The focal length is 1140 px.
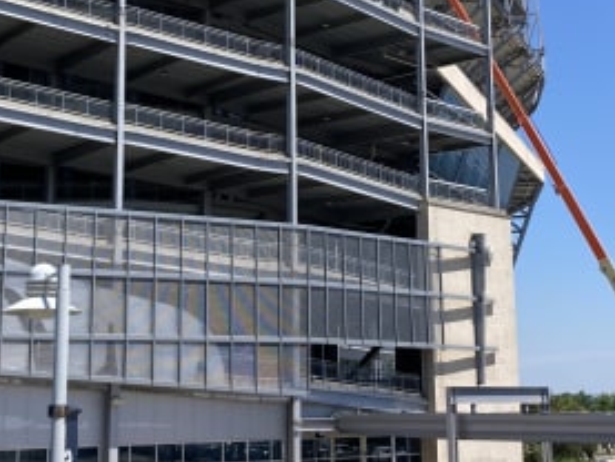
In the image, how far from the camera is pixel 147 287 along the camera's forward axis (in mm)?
40693

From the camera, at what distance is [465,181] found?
2511 inches

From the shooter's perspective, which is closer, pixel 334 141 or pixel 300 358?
pixel 300 358

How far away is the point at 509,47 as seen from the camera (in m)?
71.4

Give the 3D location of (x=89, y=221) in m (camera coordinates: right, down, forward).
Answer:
(-7.55, -0.37, 39.63)

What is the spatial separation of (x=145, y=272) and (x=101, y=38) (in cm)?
895

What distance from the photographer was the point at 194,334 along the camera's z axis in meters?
41.6

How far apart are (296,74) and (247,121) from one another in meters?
7.07

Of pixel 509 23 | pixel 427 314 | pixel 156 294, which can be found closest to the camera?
pixel 156 294

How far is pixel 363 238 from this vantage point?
47.7 meters

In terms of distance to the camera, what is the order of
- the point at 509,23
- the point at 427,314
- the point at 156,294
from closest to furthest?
the point at 156,294, the point at 427,314, the point at 509,23

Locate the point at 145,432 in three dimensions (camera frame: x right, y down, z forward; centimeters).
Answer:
(-570, 703, 4066)

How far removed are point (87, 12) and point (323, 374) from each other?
17225 mm

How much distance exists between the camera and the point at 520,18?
72.9 meters

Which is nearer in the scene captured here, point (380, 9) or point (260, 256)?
point (260, 256)

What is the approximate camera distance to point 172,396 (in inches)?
1633

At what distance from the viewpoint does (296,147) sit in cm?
4728

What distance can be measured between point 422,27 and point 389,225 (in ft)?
32.3

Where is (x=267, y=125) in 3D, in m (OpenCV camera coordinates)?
(-1.92, -5.07, 54.45)

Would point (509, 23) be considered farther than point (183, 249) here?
Yes

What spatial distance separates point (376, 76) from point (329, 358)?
19.1m

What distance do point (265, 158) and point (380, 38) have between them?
1285cm

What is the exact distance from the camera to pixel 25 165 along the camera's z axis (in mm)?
48106
